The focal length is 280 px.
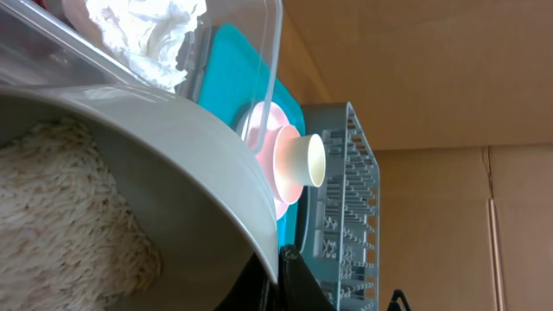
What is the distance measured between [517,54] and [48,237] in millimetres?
829

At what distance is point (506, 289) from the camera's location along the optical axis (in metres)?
0.886

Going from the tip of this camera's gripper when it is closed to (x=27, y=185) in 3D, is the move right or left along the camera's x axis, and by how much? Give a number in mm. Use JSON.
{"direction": "left", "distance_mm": 95}

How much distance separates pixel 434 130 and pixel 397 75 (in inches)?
13.48

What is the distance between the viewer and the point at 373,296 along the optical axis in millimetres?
858

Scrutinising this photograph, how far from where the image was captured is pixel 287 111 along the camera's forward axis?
0.535 meters

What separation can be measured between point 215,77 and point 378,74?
51.9cm

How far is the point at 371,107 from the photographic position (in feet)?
2.859

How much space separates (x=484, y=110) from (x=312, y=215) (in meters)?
0.651

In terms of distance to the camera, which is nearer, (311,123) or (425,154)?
(311,123)

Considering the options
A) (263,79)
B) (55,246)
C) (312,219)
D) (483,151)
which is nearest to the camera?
(55,246)

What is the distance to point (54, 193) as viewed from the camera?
0.369 ft

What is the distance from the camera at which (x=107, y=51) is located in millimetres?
173

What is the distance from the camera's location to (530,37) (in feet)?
1.842

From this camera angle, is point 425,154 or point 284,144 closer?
point 284,144

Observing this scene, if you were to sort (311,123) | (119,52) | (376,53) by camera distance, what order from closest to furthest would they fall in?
(119,52)
(311,123)
(376,53)

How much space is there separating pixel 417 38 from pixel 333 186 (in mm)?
376

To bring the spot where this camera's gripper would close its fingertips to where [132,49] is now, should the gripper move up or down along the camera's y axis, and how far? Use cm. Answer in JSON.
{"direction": "up", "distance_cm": 10.6}

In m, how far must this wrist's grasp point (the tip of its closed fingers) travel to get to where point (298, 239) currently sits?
0.443

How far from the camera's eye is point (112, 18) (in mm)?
179

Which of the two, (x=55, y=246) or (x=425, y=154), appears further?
(x=425, y=154)

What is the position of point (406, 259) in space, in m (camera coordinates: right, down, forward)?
(0.479, 0.382, 1.031)

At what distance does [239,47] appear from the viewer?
397mm

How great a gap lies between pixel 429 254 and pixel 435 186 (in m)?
0.252

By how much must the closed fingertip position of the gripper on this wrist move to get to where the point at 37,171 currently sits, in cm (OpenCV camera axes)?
(-9.2, -2.8, 1.2)

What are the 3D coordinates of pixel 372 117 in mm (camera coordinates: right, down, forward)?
(316, -127, 925)

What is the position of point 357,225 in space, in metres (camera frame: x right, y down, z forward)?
(0.225, 0.195, 0.787)
